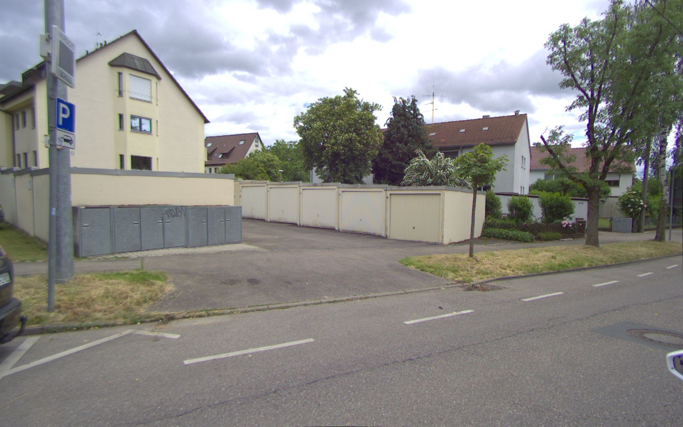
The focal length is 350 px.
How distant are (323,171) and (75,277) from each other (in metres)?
20.4

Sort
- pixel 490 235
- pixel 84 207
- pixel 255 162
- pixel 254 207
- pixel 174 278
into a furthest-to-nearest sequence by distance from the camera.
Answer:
pixel 255 162 → pixel 254 207 → pixel 490 235 → pixel 84 207 → pixel 174 278

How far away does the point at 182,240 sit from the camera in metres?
10.9

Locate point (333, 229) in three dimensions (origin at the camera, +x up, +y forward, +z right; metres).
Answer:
(-0.67, 18.21, -0.56)

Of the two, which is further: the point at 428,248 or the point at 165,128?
the point at 165,128

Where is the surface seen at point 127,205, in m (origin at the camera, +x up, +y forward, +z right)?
(0.29, 9.62, -5.95)

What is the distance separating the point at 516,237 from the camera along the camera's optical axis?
1813 cm

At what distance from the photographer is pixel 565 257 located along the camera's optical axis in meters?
11.6

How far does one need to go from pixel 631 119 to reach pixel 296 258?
1309 centimetres

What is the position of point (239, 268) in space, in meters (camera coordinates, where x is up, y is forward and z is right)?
(-1.19, 8.34, -2.49)

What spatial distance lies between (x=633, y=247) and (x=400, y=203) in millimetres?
9990

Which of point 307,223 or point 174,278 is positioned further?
point 307,223

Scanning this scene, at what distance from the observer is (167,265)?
811cm

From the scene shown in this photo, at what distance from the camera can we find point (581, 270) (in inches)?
411

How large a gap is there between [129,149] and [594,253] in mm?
27706

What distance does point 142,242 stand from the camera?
998 cm

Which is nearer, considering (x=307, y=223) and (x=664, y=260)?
(x=664, y=260)

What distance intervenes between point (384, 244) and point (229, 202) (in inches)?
237

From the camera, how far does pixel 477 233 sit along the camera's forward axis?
19.3m

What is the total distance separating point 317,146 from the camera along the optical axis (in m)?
25.7

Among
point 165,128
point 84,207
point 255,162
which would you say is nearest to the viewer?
point 84,207

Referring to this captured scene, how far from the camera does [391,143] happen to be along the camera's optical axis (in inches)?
1090

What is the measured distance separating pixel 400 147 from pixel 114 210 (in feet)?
68.8
